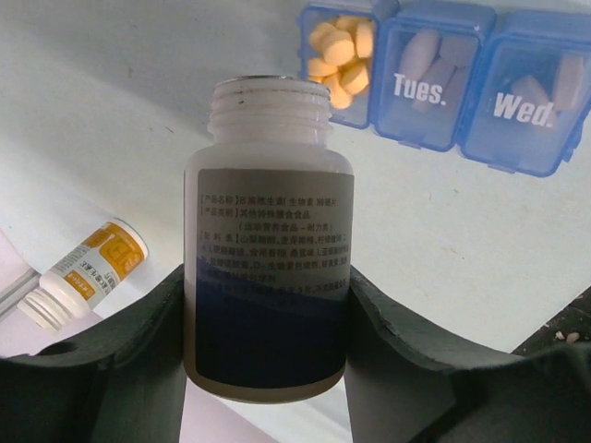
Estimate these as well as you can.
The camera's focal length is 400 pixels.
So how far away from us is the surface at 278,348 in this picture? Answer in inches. About 4.0 inches
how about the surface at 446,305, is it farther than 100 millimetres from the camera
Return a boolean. True
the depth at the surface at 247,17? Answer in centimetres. About 16.0 centimetres
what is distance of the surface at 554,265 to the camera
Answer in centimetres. About 16.4 centimetres
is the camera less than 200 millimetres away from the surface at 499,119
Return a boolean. True
